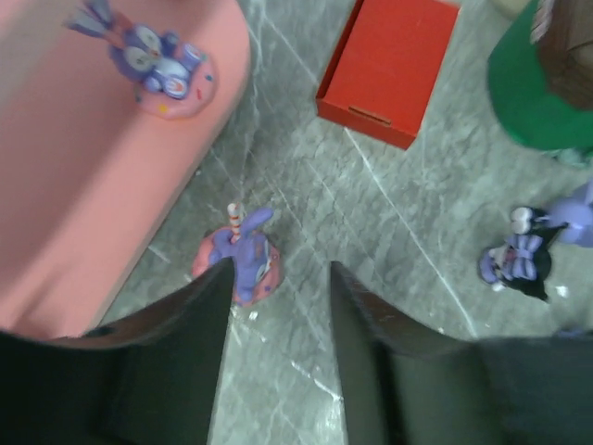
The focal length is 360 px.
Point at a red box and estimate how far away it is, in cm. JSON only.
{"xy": [377, 83], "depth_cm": 28.6}
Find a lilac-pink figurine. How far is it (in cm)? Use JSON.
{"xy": [239, 241], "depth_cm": 24.1}
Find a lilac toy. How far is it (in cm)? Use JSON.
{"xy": [143, 55], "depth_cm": 23.2}
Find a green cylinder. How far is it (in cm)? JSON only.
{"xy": [536, 116], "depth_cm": 27.0}
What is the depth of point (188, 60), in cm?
24.8
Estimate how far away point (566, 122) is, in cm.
25.6
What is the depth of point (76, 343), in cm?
6.4
